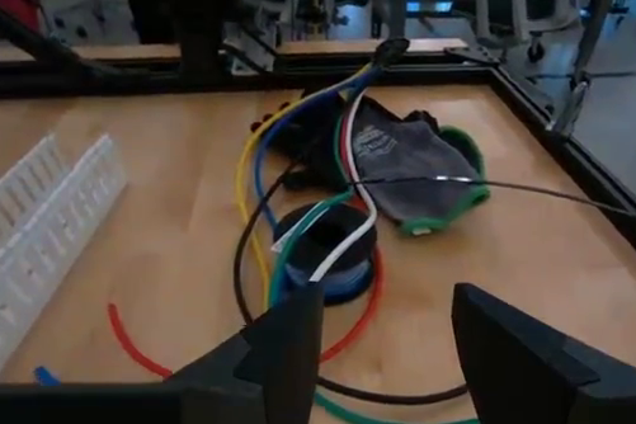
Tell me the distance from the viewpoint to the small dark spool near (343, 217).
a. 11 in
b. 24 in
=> a
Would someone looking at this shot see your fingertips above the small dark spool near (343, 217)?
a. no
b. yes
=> a
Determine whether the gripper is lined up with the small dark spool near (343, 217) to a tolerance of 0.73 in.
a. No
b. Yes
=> a
